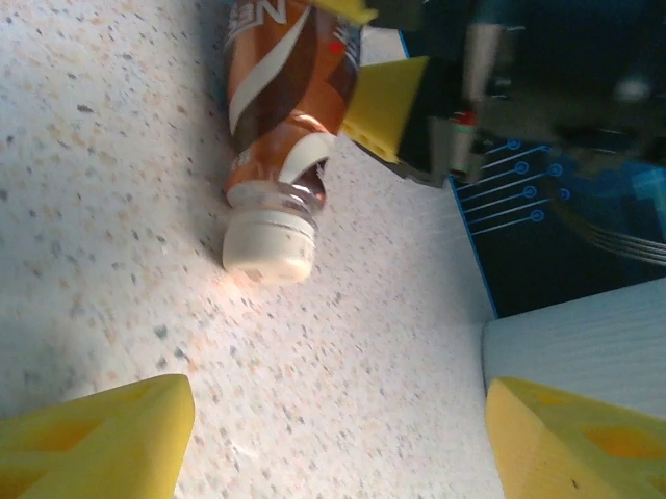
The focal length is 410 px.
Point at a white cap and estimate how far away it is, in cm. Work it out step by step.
Pixel: (269, 243)
Edge pixels: (224, 242), (313, 250)
Span in pixels = sqrt((313 - 224)^2 + (250 - 242)^2) = 89 px
Real span ≈ 3.2 cm
Depth = focal length * real span / span in pixels = 410 * 3.2 / 89 = 14.7 cm
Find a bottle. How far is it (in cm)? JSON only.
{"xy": [292, 54], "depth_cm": 14.5}
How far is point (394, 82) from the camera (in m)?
0.205
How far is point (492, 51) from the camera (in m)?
0.121
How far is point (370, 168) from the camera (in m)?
0.308
